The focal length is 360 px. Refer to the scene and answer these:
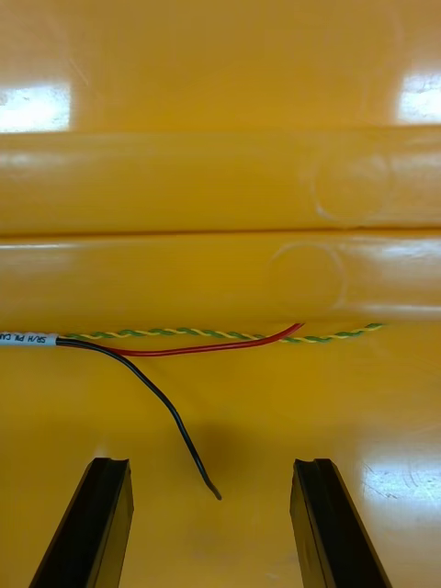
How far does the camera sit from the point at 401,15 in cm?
10.6

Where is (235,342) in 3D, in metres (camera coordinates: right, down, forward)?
(0.008, 0.017, 0.127)

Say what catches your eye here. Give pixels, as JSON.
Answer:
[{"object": "cables", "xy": [203, 348]}]

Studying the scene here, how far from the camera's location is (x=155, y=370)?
0.130 metres

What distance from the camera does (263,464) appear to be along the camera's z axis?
0.445 feet

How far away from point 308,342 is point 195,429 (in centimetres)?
5.2

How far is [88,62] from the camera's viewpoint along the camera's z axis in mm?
110

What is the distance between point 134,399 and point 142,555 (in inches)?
2.70

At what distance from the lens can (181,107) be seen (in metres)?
0.112

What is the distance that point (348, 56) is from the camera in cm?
10.8

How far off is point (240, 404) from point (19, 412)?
0.270ft

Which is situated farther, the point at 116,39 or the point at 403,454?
the point at 403,454

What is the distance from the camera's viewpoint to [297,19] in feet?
0.350

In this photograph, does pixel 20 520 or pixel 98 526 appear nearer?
pixel 98 526

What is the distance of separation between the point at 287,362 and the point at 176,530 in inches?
3.22

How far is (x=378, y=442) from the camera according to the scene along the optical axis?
0.435 ft

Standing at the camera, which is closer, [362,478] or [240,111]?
[240,111]

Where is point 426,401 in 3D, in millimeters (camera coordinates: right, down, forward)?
(77, 39, 129)
